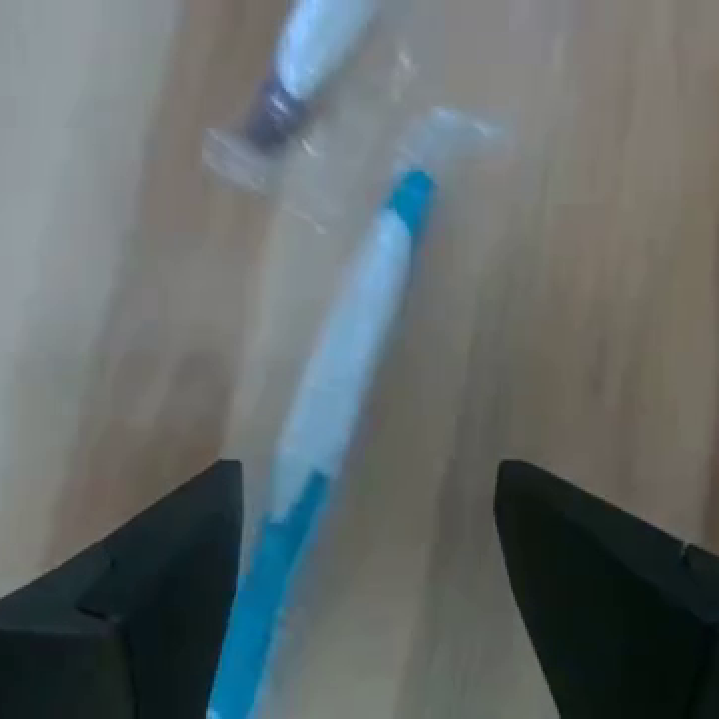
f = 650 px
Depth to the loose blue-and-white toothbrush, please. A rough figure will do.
It's 117 mm away.
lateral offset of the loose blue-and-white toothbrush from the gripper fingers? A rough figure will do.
It comes to 10 mm to the left.
